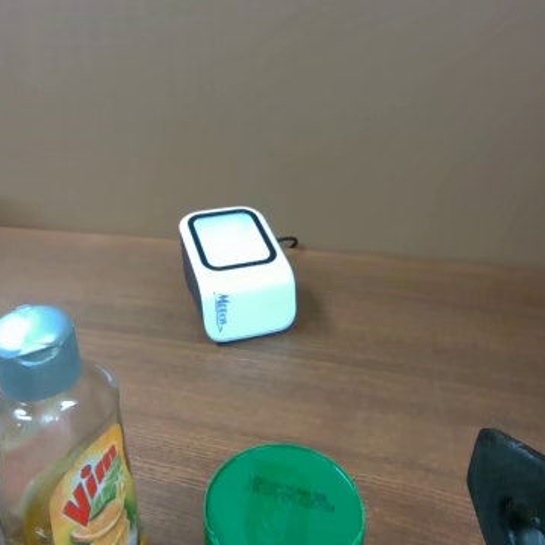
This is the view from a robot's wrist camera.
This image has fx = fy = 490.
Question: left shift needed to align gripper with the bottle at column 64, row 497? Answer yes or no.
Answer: Yes.

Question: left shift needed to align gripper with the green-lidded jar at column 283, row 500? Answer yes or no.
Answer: No.

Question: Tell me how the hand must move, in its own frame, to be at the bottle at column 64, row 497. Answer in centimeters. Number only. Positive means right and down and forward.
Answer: [-6.7, 8.9, 6.6]

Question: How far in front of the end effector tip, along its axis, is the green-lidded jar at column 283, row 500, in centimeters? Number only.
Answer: 7.4

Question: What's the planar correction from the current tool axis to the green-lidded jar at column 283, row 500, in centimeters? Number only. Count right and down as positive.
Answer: [2.1, 9.9]

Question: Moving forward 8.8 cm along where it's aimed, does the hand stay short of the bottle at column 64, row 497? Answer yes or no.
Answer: No.

